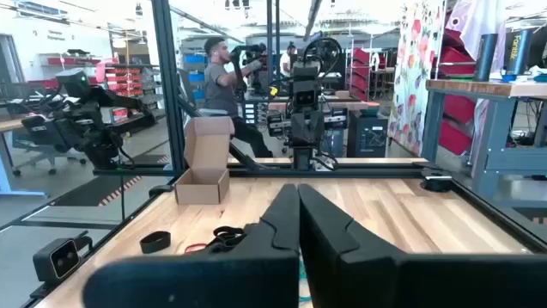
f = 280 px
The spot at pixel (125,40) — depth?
around 386.7 cm
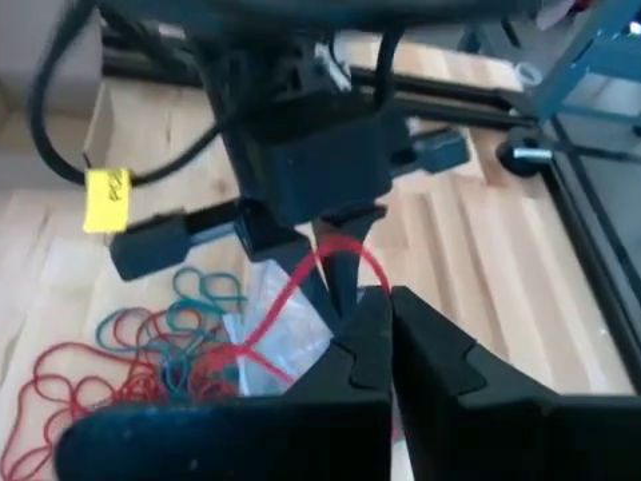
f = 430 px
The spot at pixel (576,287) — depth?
around 49.4 cm
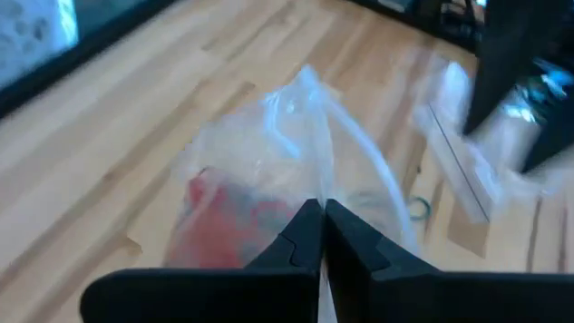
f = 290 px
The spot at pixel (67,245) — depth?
around 27.0 cm
